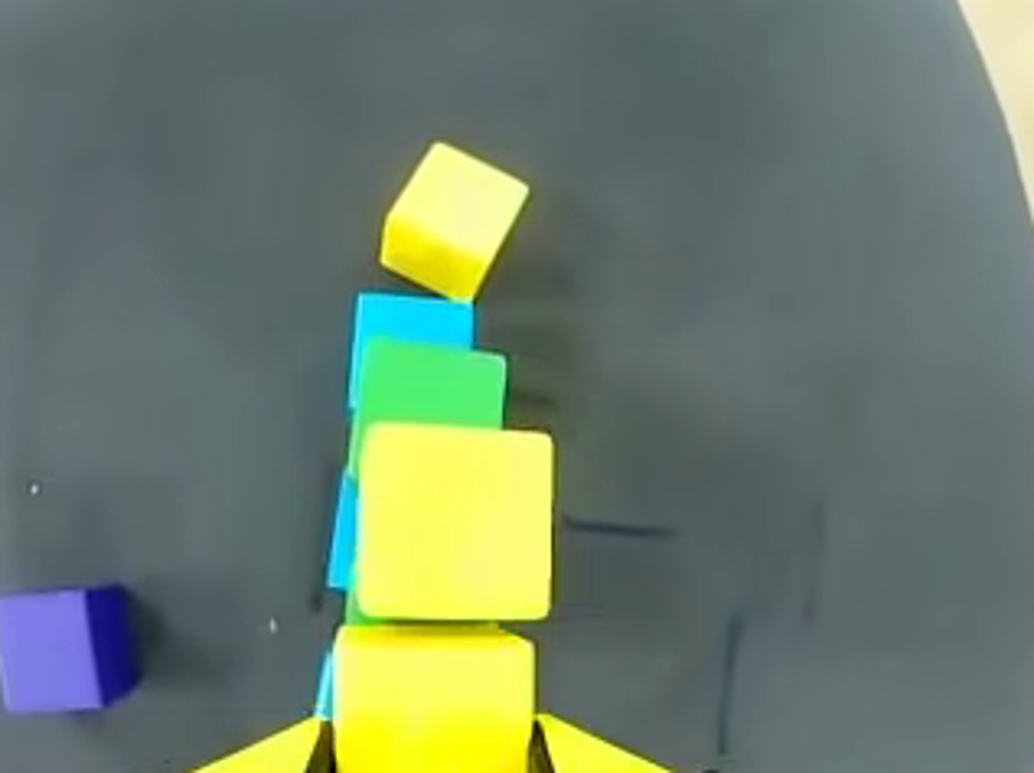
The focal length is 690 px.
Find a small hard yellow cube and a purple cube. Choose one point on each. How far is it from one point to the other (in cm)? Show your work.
Small hard yellow cube: at (428, 696), depth ≈ 10.1 cm
Purple cube: at (60, 644), depth ≈ 14.6 cm
Difference across the image ≈ 9.3 cm
Depth difference = 14.6 − 10.1 = 4.5 cm
Straight-line distance = √(difference across the image² + depth difference²) = √(9.3² + 4.5²) = 10.3 cm
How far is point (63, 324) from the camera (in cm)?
18.4
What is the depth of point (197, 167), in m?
0.196
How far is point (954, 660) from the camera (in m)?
0.218
